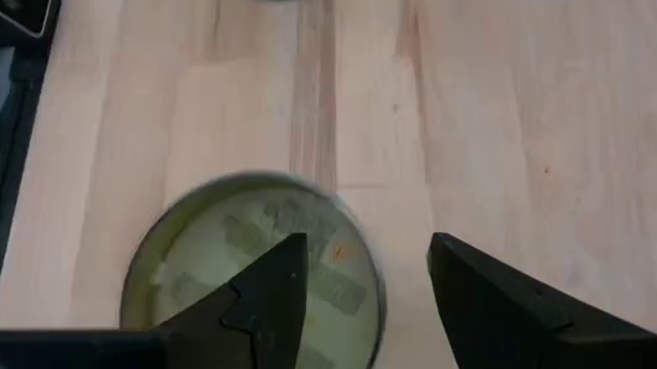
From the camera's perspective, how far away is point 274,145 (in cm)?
22.2

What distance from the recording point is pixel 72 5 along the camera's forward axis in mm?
274

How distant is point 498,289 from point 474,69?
0.568ft

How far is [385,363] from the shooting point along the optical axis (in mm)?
182

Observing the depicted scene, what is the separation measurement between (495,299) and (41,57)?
30.1cm

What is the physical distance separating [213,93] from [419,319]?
6.65 inches

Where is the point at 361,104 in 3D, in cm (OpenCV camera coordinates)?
(1.8, -4.4, 22.1)

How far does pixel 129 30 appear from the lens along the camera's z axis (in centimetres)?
26.0

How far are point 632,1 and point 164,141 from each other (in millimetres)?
272

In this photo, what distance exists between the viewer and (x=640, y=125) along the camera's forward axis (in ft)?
0.639

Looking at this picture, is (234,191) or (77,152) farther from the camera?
(77,152)

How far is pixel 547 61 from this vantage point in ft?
0.694

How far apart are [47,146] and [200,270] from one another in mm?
189

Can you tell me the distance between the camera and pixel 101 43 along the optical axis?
0.855 feet

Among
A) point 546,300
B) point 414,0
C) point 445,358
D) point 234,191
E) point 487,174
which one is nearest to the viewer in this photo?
point 546,300

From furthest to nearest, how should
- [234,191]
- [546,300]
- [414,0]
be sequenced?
[414,0] → [234,191] → [546,300]

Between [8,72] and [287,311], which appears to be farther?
[8,72]

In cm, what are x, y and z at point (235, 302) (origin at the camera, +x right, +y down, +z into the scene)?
(-1.6, 2.0, 6.7)

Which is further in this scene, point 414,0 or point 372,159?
point 414,0

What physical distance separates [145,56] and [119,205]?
97 millimetres

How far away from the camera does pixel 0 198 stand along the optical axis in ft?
0.777

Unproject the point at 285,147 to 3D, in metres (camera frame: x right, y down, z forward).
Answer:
(-0.023, -0.020, 0.220)

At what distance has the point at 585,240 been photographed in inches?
7.24
